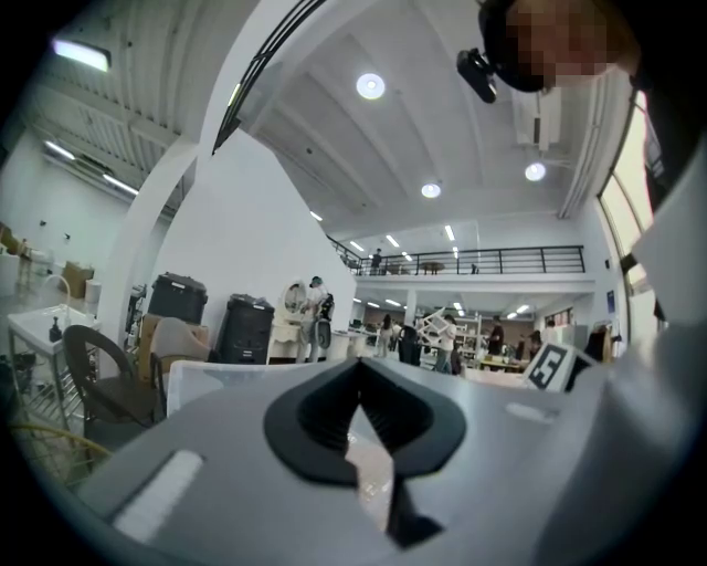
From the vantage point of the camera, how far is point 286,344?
259.0 cm

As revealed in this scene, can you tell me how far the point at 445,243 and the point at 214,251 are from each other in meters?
9.59

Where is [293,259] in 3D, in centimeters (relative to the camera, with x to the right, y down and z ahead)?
(-114.9, -32.8, 301.4)

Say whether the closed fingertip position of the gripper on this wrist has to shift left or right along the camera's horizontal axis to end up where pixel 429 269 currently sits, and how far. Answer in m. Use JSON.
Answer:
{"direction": "right", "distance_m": 2.761}

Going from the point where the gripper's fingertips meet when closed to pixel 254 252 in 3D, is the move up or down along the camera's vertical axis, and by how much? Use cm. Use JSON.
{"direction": "up", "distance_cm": 43.9}

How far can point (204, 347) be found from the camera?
96.9 centimetres

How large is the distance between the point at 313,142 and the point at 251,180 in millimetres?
3853

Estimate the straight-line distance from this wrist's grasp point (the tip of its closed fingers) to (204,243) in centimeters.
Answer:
275.5

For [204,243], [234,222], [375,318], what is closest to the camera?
[204,243]

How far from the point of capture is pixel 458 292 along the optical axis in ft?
15.38

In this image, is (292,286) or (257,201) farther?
(292,286)

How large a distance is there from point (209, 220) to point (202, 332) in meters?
1.61

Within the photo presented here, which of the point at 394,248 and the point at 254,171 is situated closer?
the point at 254,171

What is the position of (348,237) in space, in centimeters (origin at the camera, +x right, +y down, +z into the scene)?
(-32.1, -212.5, 878.0)

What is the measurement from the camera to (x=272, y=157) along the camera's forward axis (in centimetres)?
255.3

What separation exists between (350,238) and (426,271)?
4385 millimetres

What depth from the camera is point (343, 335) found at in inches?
135.97

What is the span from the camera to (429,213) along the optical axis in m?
6.48

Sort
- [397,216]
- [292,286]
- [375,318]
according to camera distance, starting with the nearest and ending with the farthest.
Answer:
[292,286]
[397,216]
[375,318]

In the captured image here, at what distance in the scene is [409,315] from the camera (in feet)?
16.63

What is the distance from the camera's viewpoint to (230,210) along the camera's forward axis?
2.09m

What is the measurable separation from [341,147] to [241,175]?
412.2 cm

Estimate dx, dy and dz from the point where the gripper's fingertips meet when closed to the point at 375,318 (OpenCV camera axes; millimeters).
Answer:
(1223, 2486, 9667)

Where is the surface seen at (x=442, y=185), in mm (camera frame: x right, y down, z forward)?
(3322, -3465, 5420)

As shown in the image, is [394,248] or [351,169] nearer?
[351,169]

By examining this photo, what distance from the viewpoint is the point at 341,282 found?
13.546 ft

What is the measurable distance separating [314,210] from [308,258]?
19.583 feet
